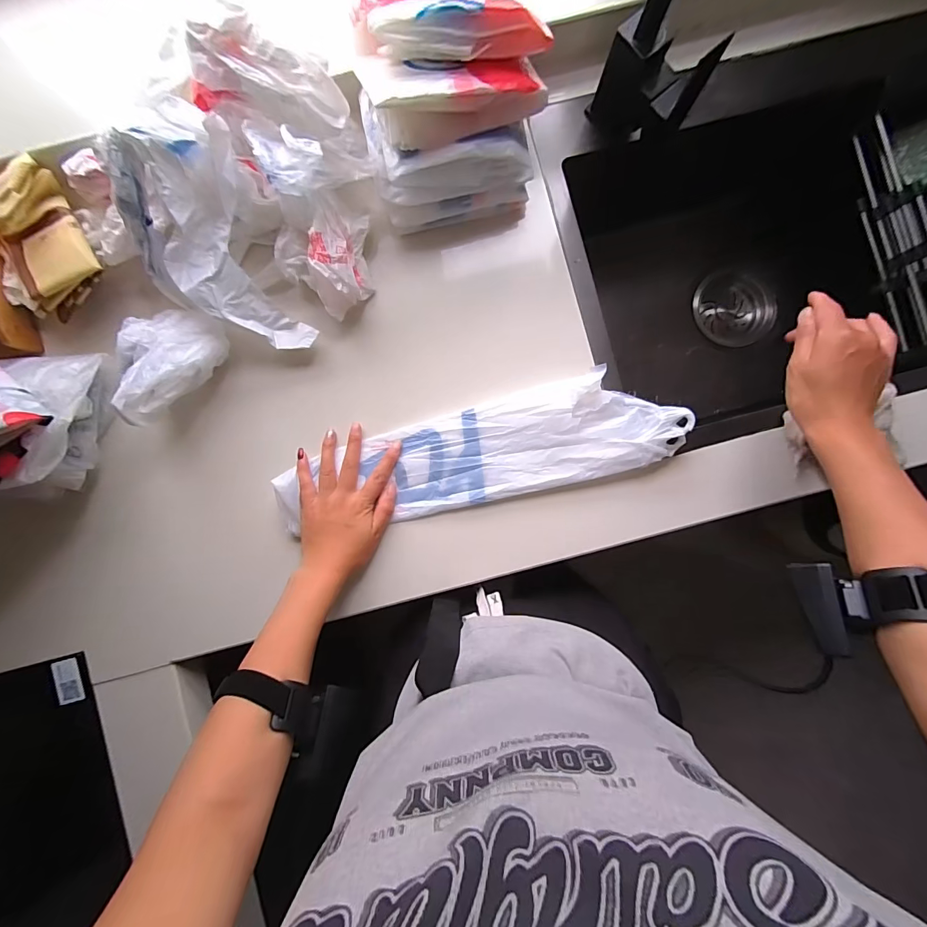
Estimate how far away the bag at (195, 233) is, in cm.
42.7
